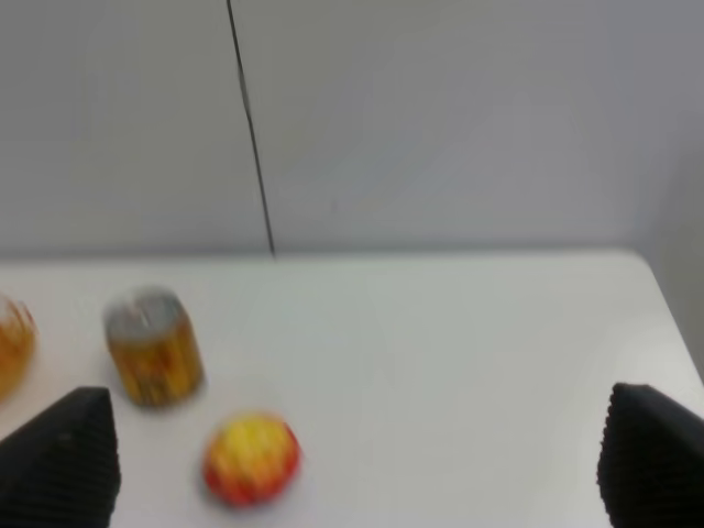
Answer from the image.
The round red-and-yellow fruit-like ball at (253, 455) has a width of 5.3 cm.
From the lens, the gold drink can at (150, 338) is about 45.4 cm away.
